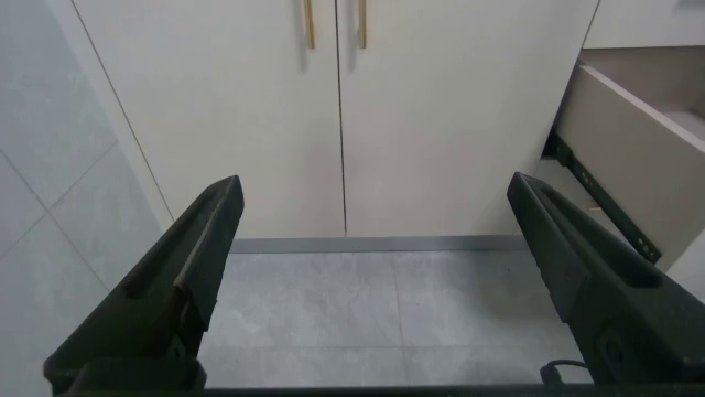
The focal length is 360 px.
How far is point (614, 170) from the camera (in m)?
0.546
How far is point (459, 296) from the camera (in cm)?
86.8
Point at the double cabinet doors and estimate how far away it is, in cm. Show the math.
Pixel: (442, 110)
Edge pixels: (128, 119), (551, 119)
Span in the image = 551 − 128 = 423 px
Physical span ≈ 79.3 cm
Depth = focal length × physical span / span in the image = 360 × 79.3 / 423 = 67.5 cm
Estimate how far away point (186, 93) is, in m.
0.631
